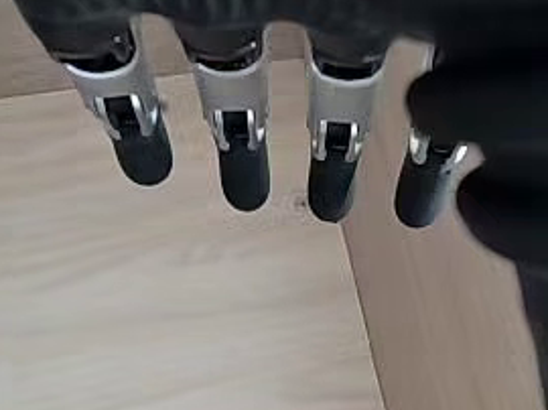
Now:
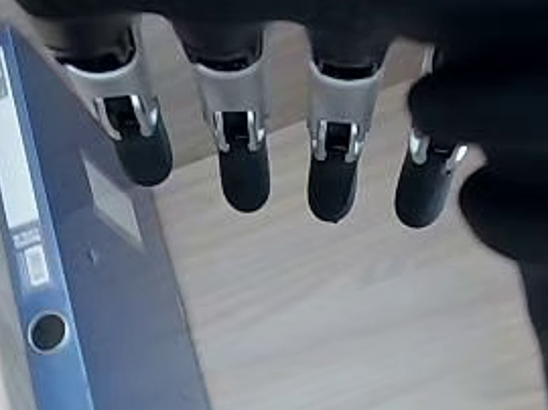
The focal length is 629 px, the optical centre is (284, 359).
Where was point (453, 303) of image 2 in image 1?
[265, 300]
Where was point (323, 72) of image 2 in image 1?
on the gripper
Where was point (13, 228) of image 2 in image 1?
out of view
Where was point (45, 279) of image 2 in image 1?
out of view
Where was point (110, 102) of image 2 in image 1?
on the gripper
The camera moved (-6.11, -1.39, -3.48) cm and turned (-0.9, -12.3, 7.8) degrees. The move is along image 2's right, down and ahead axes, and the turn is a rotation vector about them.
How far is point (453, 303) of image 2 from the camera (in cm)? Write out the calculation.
Match in image 1: (265, 300)
Lens distortion: small
With the camera's turn undone = (265, 300) rotated by (0.9, 12.3, -7.8) degrees = (392, 283)
Parallax in x = 392 - 453 = -61 px
Pixels from centre = 392 - 284 = 108 px
Depth = (focal length · move right - pixels from centre · move ahead) / parallax = (629 · (-6.11) - 108 · (-3.48)) / (-61) = (-3843.19 - (-375.84)) / (-61) = -3467.35 / (-61) = 56.8 cm
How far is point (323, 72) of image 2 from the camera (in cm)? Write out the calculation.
Match in image 1: it moves with the camera, so can't triangulate
Depth ≈ 13.7 cm
